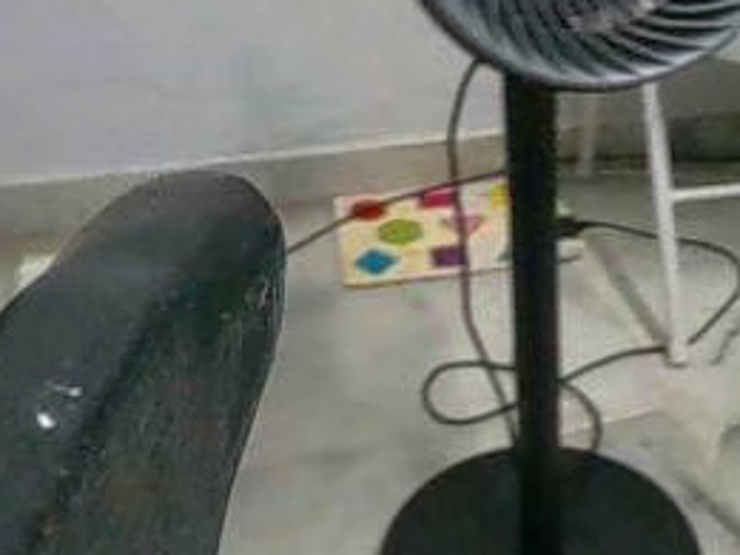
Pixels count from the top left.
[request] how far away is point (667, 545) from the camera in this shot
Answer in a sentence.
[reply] From the viewpoint of this photo, point (667, 545) is 1005mm away.
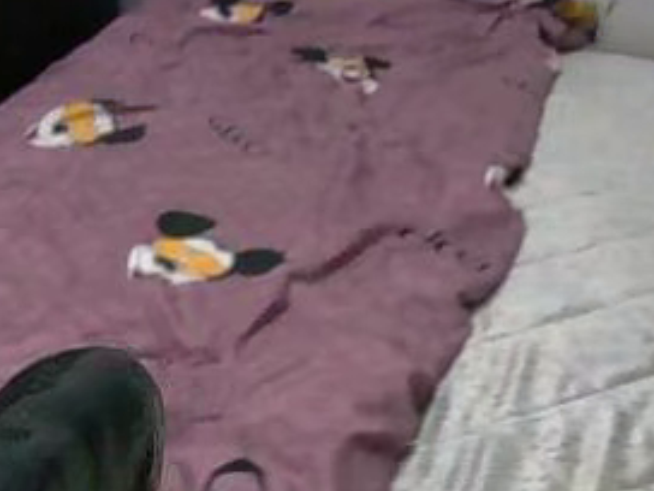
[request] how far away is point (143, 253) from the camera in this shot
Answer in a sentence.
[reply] From the viewpoint of this photo, point (143, 253) is 846mm away.
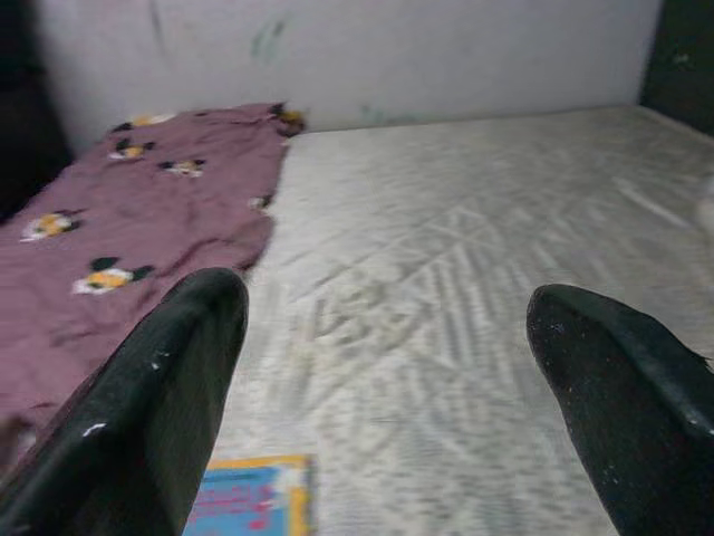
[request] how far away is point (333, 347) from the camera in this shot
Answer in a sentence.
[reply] From the viewpoint of this photo, point (333, 347) is 612mm away.
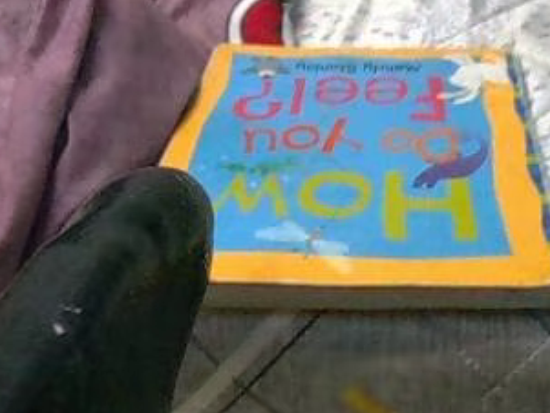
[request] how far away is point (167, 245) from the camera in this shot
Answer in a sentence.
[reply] From the viewpoint of this photo, point (167, 245) is 87mm away.
